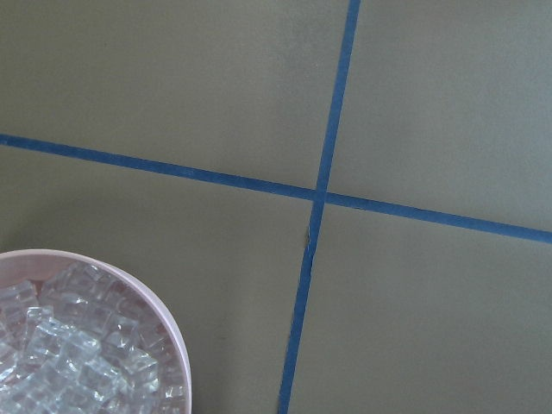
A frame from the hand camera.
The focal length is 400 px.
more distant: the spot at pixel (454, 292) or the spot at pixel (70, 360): the spot at pixel (454, 292)
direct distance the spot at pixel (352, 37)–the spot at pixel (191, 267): 25.8 cm
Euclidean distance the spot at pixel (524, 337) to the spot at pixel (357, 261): 16.4 cm
